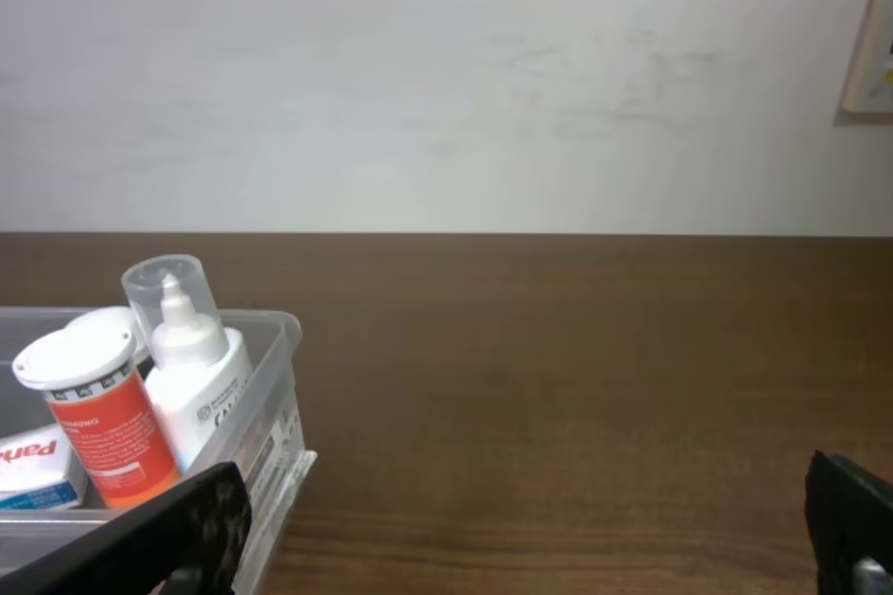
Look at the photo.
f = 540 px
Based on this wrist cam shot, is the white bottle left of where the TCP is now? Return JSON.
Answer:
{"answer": true}
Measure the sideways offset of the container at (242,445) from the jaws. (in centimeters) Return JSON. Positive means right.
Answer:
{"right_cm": -10.6}
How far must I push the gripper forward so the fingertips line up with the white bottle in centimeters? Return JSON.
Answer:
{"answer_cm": 12.8}
